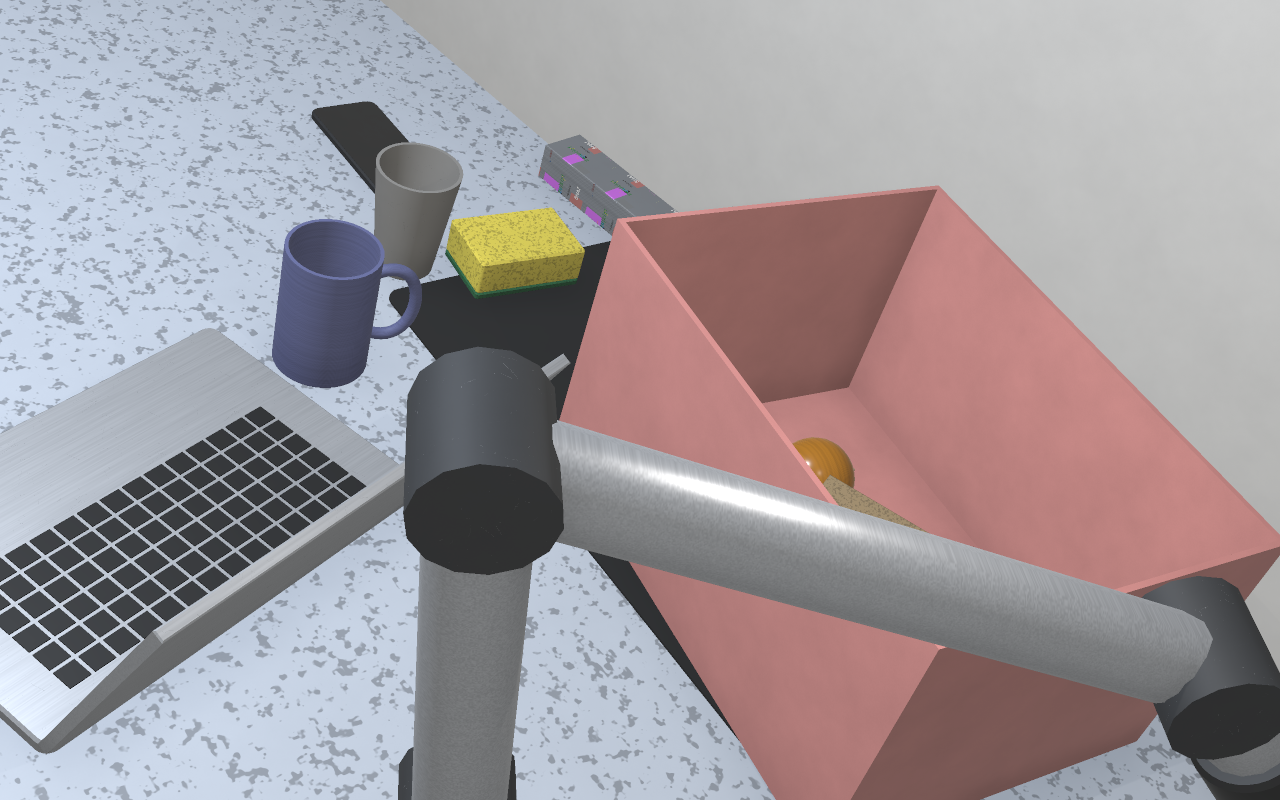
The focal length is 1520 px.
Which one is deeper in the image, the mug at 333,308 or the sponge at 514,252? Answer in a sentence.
For the sponge at 514,252 versus the mug at 333,308, the deeper object is the sponge.

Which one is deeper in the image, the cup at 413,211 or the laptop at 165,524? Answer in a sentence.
For the laptop at 165,524 versus the cup at 413,211, the deeper object is the cup.

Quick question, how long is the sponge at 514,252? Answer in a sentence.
The length of the sponge at 514,252 is about 12 centimeters.

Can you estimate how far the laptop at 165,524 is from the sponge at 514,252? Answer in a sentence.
The sponge at 514,252 and the laptop at 165,524 are 41 centimeters apart.

